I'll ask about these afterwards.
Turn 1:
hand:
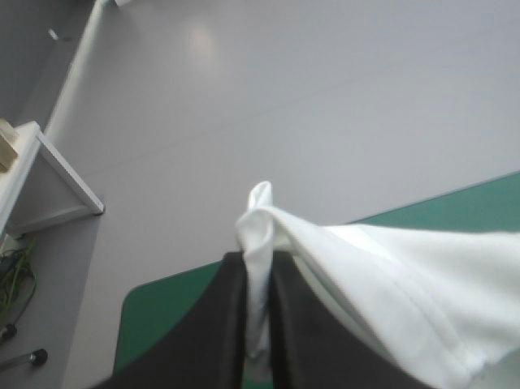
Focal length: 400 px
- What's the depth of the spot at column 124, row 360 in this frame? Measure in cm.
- ~67.0 cm.
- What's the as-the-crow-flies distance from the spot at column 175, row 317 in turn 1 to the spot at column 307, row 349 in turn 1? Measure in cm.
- ~67.9 cm.
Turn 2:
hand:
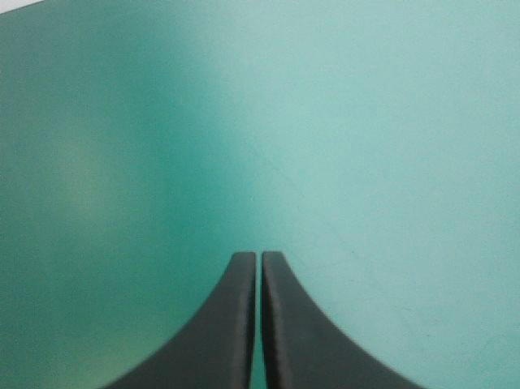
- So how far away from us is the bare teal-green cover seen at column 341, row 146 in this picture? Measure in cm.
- ~37.2 cm.
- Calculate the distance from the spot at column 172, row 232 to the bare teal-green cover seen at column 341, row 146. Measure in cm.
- ~17.4 cm.
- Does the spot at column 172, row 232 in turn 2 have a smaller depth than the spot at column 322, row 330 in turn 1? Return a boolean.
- False
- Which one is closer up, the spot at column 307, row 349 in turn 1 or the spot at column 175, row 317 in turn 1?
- The spot at column 307, row 349 in turn 1.
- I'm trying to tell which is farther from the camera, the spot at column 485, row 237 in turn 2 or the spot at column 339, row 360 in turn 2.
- The spot at column 485, row 237 in turn 2.
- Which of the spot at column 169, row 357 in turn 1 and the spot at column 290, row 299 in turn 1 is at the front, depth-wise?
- The spot at column 169, row 357 in turn 1.
